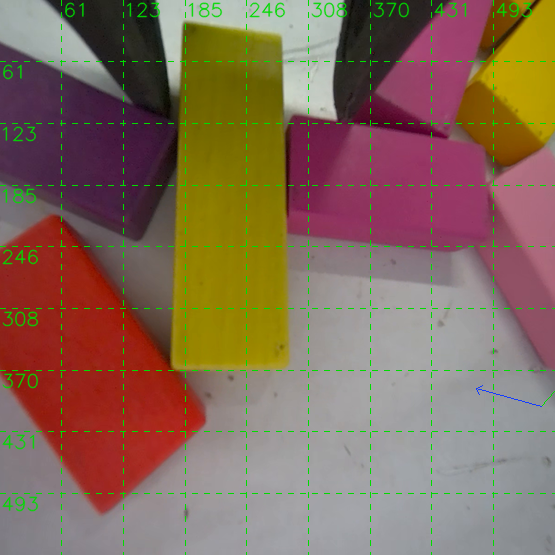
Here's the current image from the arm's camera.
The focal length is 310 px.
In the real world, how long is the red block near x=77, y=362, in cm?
6.0
